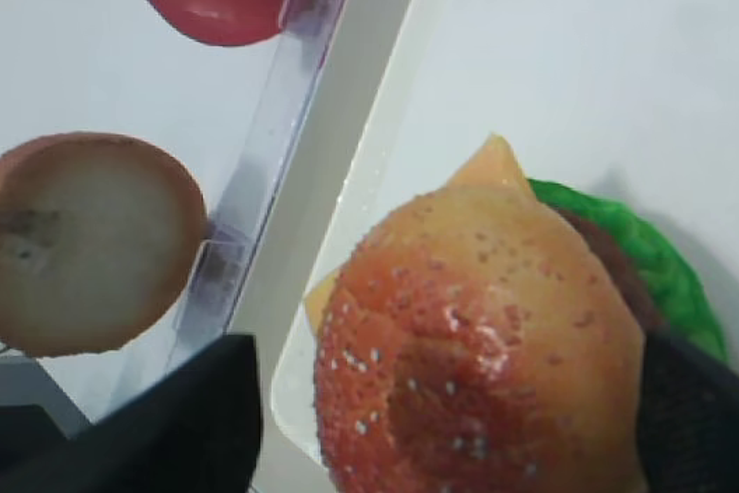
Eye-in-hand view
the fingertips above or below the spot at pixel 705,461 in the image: Above
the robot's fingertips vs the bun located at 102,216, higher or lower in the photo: Lower
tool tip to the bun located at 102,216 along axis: 0.153 metres
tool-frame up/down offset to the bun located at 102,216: 0.025 metres down
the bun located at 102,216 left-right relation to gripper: Left
